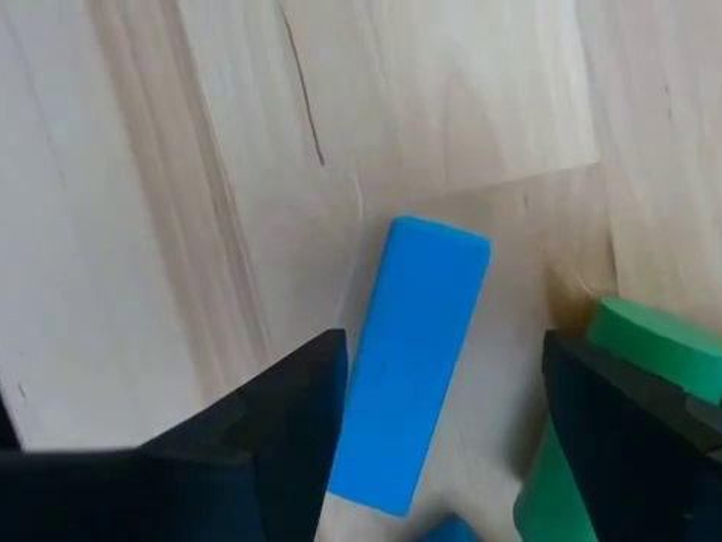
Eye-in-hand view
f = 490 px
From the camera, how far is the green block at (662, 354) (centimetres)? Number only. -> 9.6
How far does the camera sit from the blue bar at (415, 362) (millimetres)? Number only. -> 118
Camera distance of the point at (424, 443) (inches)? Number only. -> 4.8
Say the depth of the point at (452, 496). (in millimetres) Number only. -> 143
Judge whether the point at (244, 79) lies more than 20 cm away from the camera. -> No
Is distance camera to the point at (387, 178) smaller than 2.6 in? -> No
